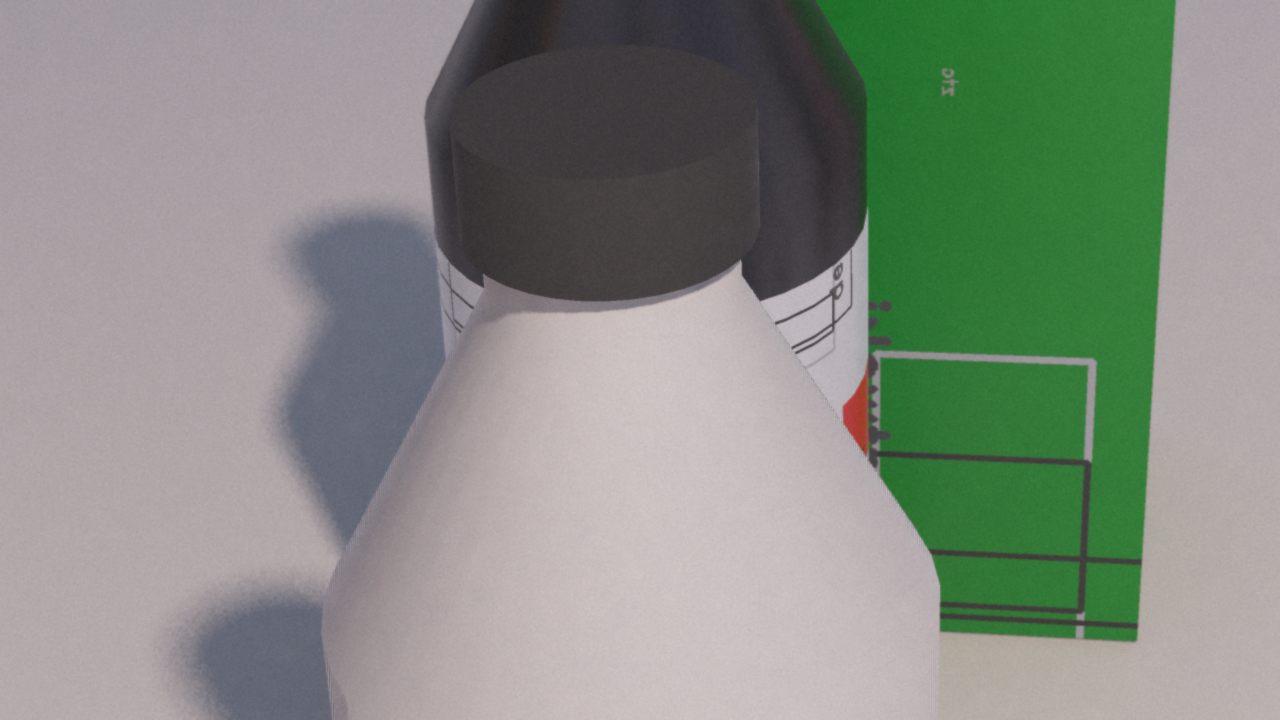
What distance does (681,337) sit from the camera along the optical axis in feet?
0.88

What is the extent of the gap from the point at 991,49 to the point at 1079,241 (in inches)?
1.50

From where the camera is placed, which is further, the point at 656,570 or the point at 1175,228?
the point at 1175,228

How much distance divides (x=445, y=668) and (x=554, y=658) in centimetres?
1.2

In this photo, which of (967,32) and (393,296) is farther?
(393,296)

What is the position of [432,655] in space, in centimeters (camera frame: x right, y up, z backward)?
(-2.1, -3.0, -27.7)

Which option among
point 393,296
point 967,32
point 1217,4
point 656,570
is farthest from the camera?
point 1217,4

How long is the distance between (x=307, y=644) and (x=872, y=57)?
0.16m

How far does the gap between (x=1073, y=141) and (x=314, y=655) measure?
170mm

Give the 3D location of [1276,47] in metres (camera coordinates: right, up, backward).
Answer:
(0.166, 0.082, -0.723)

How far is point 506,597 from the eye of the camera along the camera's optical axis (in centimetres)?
27.2

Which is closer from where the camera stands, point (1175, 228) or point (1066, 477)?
point (1066, 477)

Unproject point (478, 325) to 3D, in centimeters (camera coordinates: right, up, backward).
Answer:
(-1.6, 0.3, -27.8)

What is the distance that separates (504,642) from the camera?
0.893 ft

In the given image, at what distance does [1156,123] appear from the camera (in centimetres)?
45.2

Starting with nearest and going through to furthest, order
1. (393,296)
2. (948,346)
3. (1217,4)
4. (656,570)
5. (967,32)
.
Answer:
(656,570), (967,32), (948,346), (393,296), (1217,4)

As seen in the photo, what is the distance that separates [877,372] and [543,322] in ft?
0.73

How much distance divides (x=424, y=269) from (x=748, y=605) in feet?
1.23

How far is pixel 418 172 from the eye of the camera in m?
0.68

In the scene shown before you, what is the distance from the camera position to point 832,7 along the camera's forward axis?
449mm

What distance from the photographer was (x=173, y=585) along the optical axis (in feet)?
1.75

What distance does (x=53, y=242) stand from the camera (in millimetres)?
659

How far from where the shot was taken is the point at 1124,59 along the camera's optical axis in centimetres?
44.7
